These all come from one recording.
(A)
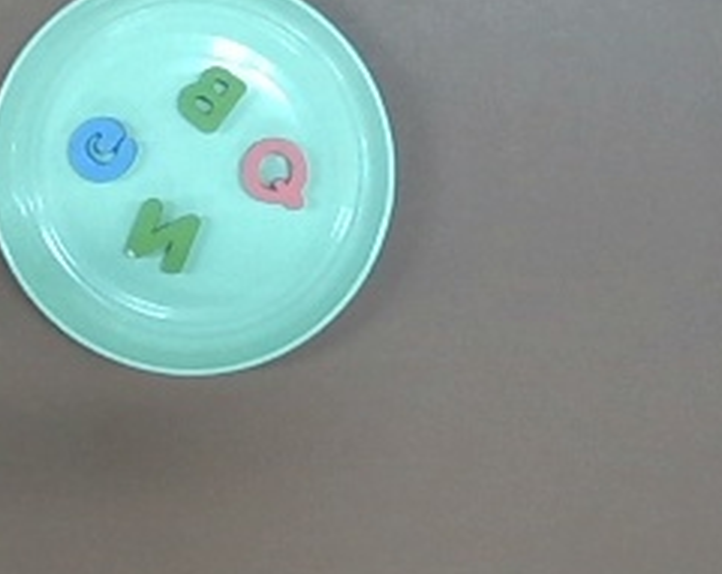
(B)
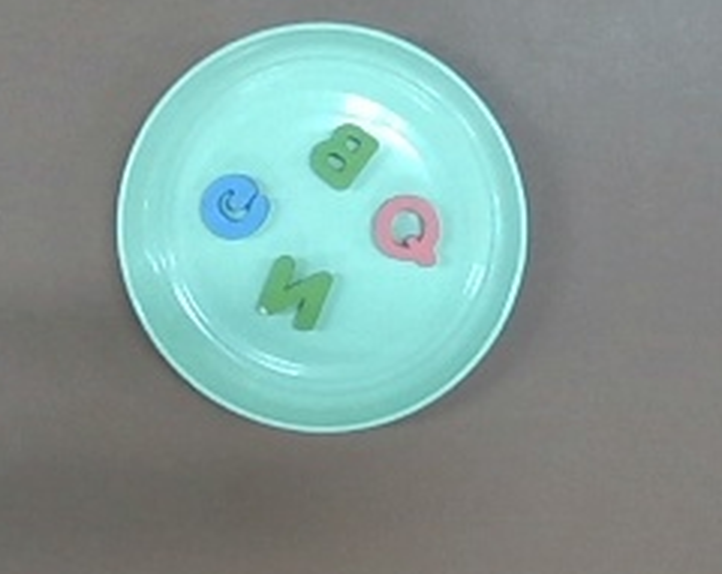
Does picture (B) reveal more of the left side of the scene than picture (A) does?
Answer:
Yes
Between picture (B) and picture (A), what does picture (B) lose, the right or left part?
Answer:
Right
